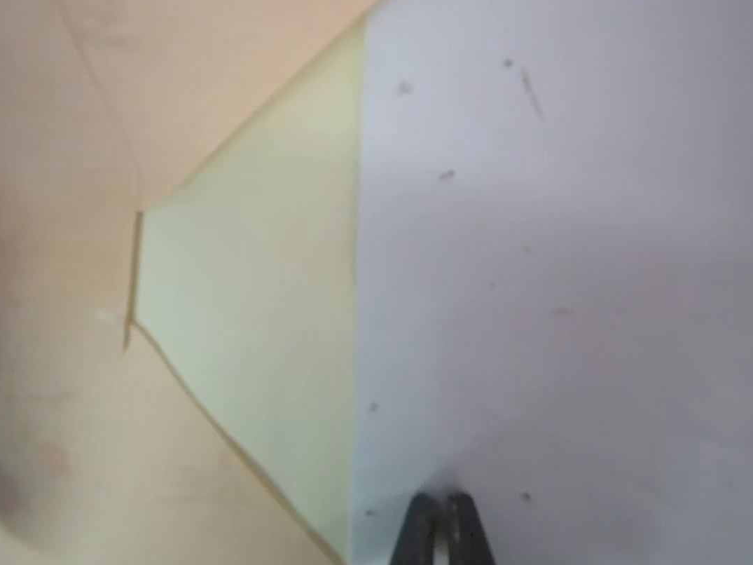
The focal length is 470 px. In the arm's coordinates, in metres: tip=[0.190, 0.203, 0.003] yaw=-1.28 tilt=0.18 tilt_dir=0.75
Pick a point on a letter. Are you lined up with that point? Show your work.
Letter: pixel (642, 228)
Spot straight below the gripper: (433, 481)
Error right in the image ≈ 0.035 m
Error up in the image ≈ 0.050 m
Image right, in the arm's axes = (cos(yaw), sin(yaw)) = (cos(-1.28), sin(-1.28)) = (0.287, -0.958)
Image up, in the arm's axes = (-sin(yaw), cos(yaw)) = (0.958, 0.287)
Move = error right × image right + error up × image up = 0.035 × (0.287, -0.958) + 0.050 × (0.958, 0.287) = (0.058, -0.019) m
Goal = tip + move = (0.190, 0.203) + (0.058, -0.019) = (0.248, 0.184) m
Distance to move = √(0.058² + (-0.019)²) = 0.061 m
Lined up (within 0.02 m)? 0.061 ≥ 0.02, so no
